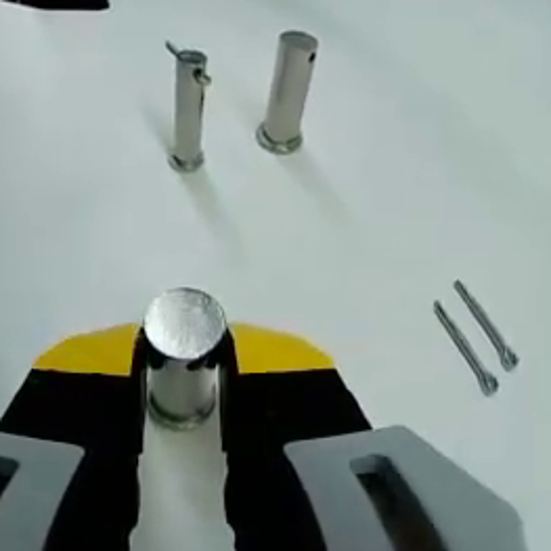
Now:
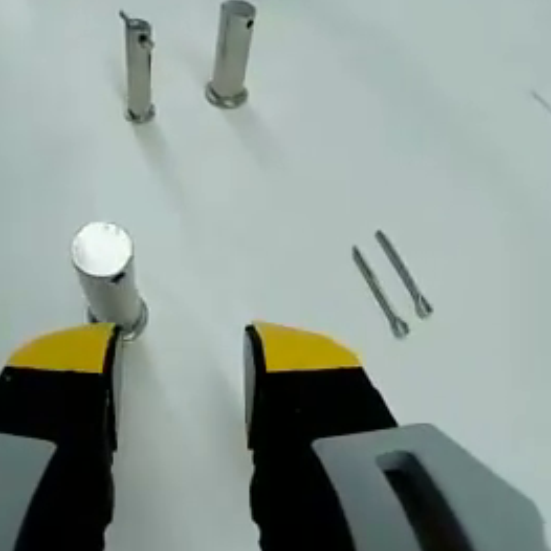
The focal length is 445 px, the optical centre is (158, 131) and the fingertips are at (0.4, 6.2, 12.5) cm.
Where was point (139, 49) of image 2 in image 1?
[193, 85]
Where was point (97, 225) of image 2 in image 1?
[173, 295]
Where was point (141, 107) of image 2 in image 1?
[189, 153]
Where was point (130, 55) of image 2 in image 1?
[180, 93]
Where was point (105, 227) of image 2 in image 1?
[185, 298]
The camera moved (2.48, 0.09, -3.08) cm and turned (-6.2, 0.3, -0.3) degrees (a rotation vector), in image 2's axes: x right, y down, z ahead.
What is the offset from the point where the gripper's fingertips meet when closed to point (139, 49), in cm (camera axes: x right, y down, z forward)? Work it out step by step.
In image 1: (193, 85)
Lens distortion: small
With the camera's turn undone = (193, 85) rotated by (6.2, -0.3, 0.3) degrees = (192, 36)
Shift in x = 192 − 139 = 53 px
Pixels from centre = 192 − 158 = 34 px
Depth = (focal length × move right − pixels from centre × move ahead) / shift = (445 × 2.48 − 34 × (-3.08)) / 53 = (1103.6 − (-104.72)) / 53 = 1208.32 / 53 = 22.8 cm
Right of the camera = (x − centre x) × depth / focal length = (139 − 158) × 22.8 / 445 = -1.0 cm
Down from the camera = (y − centre y) × depth / focal length = (49 − 131) × 22.8 / 445 = -4.2 cm
Offset = (right, down, depth) − fingertips = (-1.0, -4.2, 22.8) − (0.4, 6.2, 12.5) = (-1.4, -10.4, 10.3) cm
Between the fingers? no
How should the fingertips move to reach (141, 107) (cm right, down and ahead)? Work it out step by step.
In image 1: (189, 153)
Lens distortion: small
With the camera's turn undone = (189, 153) rotated by (6.2, -0.3, 0.3) degrees = (187, 105)
Shift in x = 187 − 141 = 46 px
Pixels from centre = 187 − 158 = 29 px
Depth = (focal length × move right − pixels from centre × move ahead) / shift = (445 × 2.48 − 29 × (-3.08)) / 46 = (1103.6 − (-89.32)) / 46 = 1192.92 / 46 = 25.9 cm
Right of the camera = (x − centre x) × depth / focal length = (141 − 158) × 25.9 / 445 = -1.0 cm
Down from the camera = (y − centre y) × depth / focal length = (107 − 131) × 25.9 / 445 = -1.4 cm
Offset = (right, down, depth) − fingertips = (-1.0, -1.4, 25.9) − (0.4, 6.2, 12.5) = (-1.4, -7.6, 13.4) cm
Between the fingers? no
